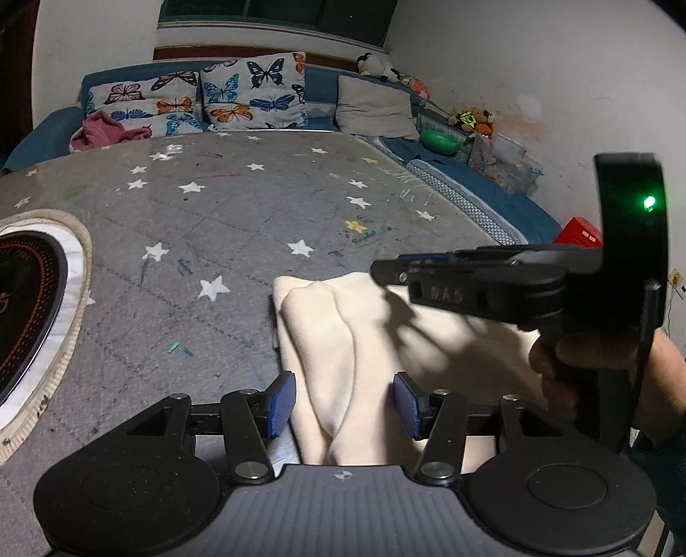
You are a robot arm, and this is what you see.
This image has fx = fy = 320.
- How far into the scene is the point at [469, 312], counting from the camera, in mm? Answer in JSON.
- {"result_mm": 142}
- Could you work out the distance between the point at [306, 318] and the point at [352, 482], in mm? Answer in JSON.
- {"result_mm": 135}
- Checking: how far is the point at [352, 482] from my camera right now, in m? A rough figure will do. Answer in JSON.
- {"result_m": 0.06}
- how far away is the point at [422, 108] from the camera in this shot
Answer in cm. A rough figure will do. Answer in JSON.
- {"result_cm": 208}
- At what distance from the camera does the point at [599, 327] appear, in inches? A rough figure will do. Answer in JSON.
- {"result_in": 4}
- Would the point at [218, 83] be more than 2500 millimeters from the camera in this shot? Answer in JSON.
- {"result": false}
